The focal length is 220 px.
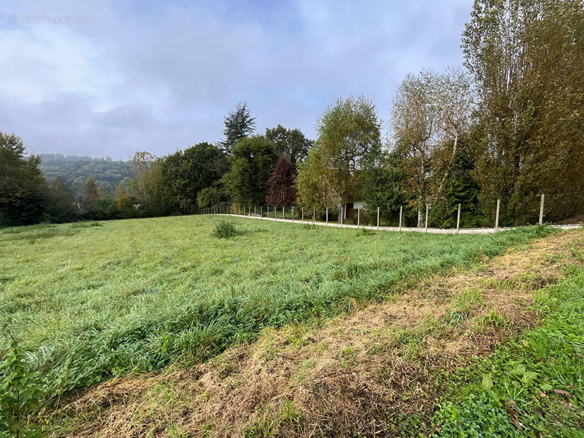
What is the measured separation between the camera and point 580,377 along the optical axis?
1568mm

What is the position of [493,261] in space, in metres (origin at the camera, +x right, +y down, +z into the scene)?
(3.96, 0.83, 4.39)

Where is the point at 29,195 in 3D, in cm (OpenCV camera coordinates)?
(-2916, -259, 2495)

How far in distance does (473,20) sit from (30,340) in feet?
58.7

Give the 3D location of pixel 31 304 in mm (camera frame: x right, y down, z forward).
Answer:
(-4337, 1427, 3734)

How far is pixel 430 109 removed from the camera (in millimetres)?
13070

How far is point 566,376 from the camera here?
1.60 meters

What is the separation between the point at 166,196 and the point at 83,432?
1744 inches

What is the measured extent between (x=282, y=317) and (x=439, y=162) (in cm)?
1363

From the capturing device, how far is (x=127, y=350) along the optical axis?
222 cm

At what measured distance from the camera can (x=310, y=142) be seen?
39156 mm

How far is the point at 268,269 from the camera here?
505 centimetres

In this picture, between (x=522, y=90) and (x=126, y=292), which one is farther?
(x=522, y=90)

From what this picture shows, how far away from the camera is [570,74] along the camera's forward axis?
8812 millimetres

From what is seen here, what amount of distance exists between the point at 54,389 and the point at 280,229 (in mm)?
11995

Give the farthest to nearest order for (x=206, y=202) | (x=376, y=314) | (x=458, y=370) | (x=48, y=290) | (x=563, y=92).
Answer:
(x=206, y=202), (x=563, y=92), (x=48, y=290), (x=376, y=314), (x=458, y=370)

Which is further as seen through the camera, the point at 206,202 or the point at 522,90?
the point at 206,202

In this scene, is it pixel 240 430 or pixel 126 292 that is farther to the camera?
pixel 126 292

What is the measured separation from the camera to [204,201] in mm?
36188

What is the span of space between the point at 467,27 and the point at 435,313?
49.6 ft

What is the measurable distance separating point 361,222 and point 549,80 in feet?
38.9

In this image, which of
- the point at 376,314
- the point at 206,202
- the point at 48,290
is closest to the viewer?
the point at 376,314

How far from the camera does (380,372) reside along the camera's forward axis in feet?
5.90
